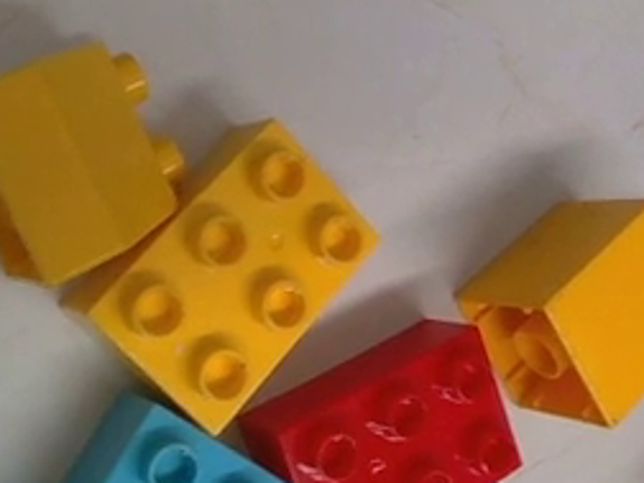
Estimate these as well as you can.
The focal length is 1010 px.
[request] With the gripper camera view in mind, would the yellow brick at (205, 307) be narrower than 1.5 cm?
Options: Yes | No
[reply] No
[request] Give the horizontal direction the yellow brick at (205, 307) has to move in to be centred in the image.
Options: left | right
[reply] right
